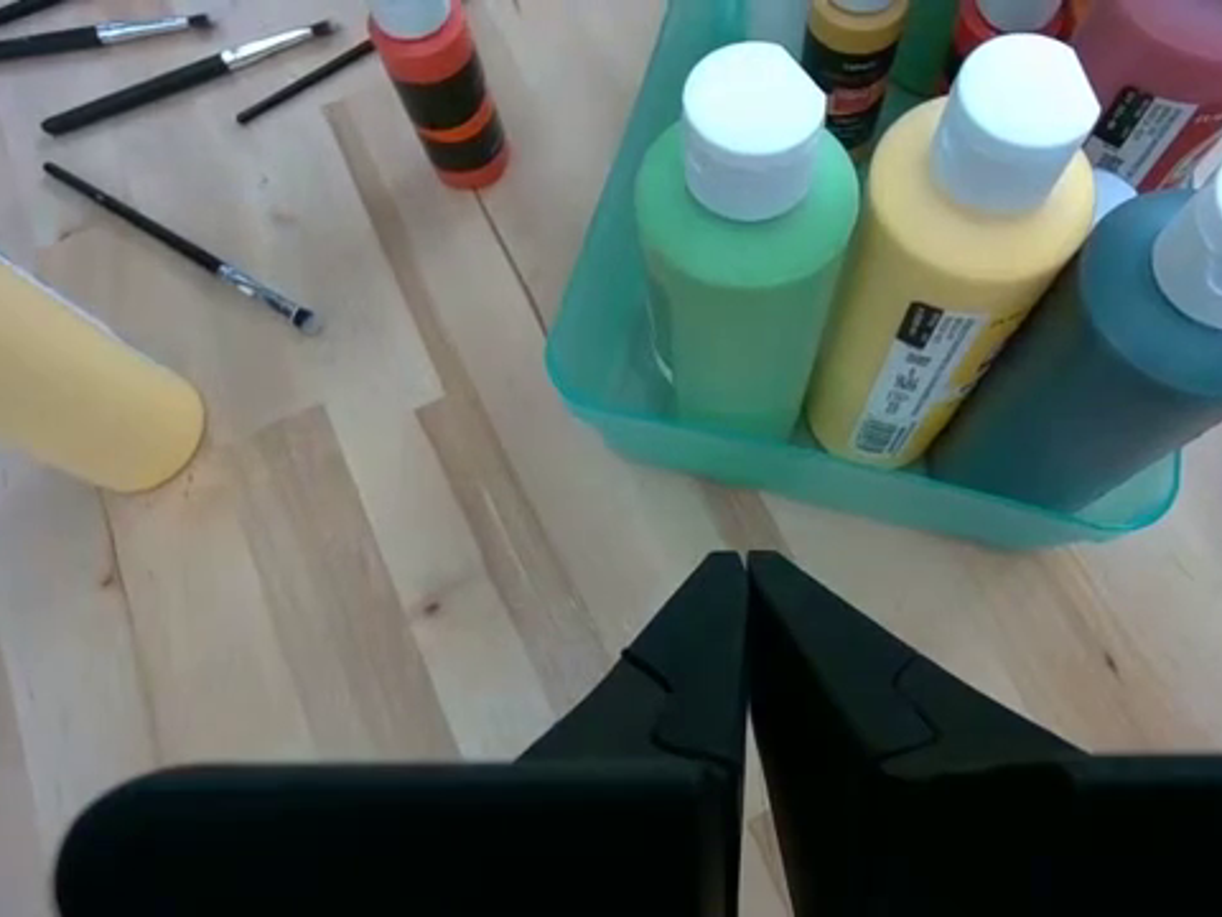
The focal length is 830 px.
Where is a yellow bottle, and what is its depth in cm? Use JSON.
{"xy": [981, 194], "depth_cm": 16.5}
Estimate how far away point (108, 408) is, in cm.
26.5
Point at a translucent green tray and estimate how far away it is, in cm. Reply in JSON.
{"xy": [602, 368], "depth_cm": 30.2}
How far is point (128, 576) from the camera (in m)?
0.295
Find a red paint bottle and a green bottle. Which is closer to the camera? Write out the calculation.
Red paint bottle: pixel (411, 49), depth: about 27.1 cm
Green bottle: pixel (749, 187), depth: about 15.8 cm
Compare the depths: 15.8 < 27.1
Closer to the camera: green bottle
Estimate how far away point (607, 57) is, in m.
0.366
